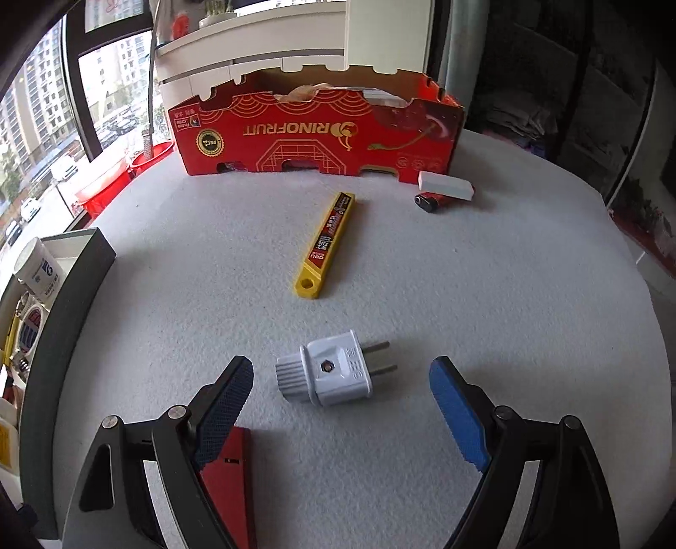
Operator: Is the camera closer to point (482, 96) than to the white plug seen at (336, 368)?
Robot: No.
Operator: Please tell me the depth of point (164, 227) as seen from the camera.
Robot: 19.4 cm.
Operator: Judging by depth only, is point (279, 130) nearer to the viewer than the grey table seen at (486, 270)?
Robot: No.
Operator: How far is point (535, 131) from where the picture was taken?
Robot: 58.8 cm.
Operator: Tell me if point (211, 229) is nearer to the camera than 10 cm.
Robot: No.
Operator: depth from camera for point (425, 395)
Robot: 12.1 cm.
